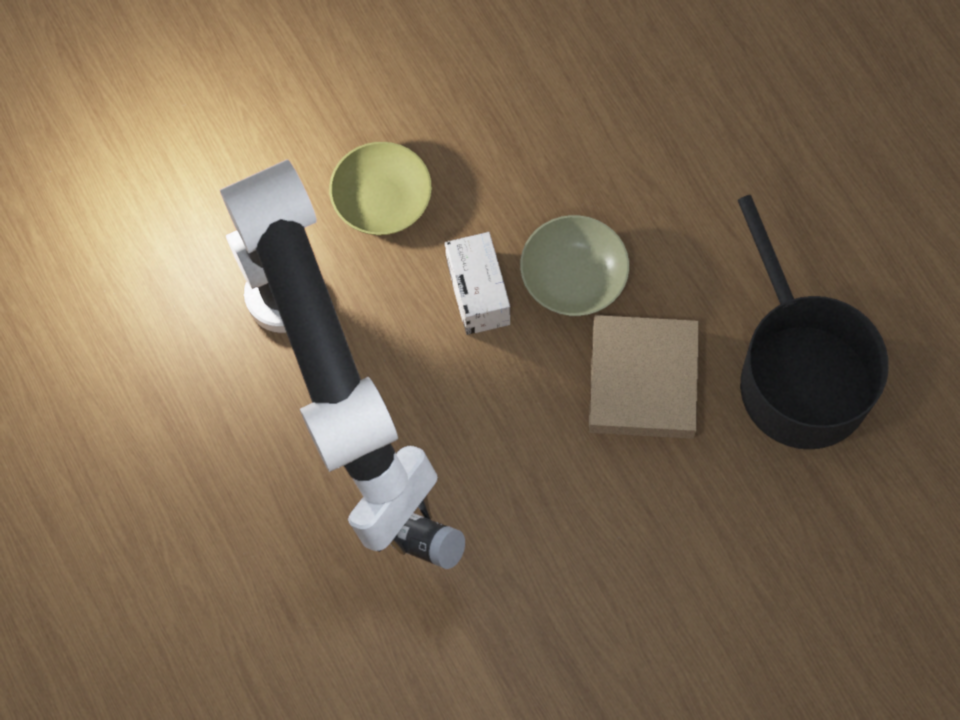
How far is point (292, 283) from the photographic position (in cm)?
213.6

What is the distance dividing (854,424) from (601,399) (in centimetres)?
36.3

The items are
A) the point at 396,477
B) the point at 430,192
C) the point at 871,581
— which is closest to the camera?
the point at 396,477

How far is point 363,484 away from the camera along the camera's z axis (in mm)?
2190

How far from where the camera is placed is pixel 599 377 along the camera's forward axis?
262.1cm

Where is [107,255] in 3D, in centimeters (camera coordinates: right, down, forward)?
(-57.1, -16.0, 273.9)

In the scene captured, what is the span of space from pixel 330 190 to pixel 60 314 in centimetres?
45.0

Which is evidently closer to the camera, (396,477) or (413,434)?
(396,477)

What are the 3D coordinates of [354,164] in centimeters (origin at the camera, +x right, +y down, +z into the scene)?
(-19.4, -30.2, 276.4)

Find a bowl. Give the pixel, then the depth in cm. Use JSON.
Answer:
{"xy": [574, 265], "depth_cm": 272.0}

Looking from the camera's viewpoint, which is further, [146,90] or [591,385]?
[146,90]

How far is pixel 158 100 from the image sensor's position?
2.829 meters

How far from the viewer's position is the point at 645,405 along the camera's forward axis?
260.5 centimetres

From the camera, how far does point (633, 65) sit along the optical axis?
111.83 inches

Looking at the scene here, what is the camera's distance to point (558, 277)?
8.903 feet

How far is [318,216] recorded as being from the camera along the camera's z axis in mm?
2757

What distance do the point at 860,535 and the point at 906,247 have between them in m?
0.463

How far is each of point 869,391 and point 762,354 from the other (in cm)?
16.6
